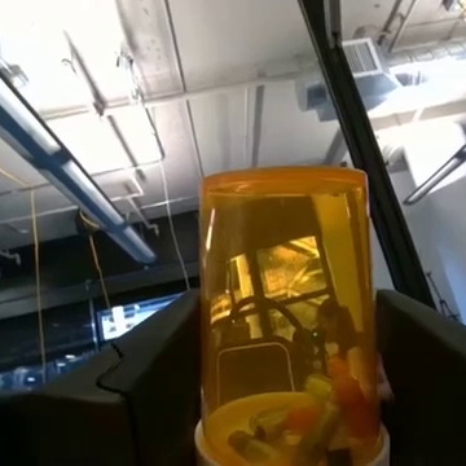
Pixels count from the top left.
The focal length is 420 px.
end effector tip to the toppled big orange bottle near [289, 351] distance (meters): 0.02
